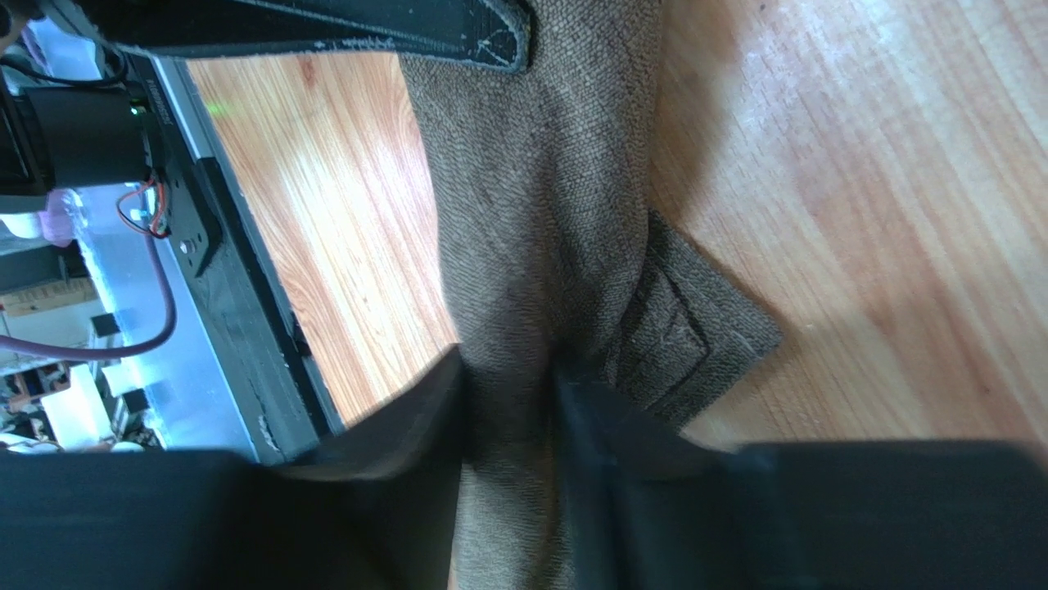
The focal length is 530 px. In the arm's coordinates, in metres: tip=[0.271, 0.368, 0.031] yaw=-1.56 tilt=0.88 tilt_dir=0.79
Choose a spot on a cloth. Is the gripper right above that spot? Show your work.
Cloth: at (573, 273)
Spot straight below the gripper: (552, 336)
Offset right in the image ≈ 0.023 m
Offset up in the image ≈ 0.029 m
Image right, in the arm's axes = (cos(yaw), sin(yaw)) = (cos(-1.56), sin(-1.56)) = (0.011, -1.000)
Image up, in the arm's axes = (-sin(yaw), cos(yaw)) = (1.000, 0.011)
Move = offset right · image right + offset up · image up = 0.023 · (0.011, -1.000) + 0.029 · (1.000, 0.011) = (0.029, -0.023) m
Target = tip + move = (0.271, 0.368) + (0.029, -0.023) = (0.300, 0.345) m
Length of the move = √(0.029² + (-0.023)²) = 0.037 m
Lined up (within 0.02 m)? 0.037 ≥ 0.02, so no
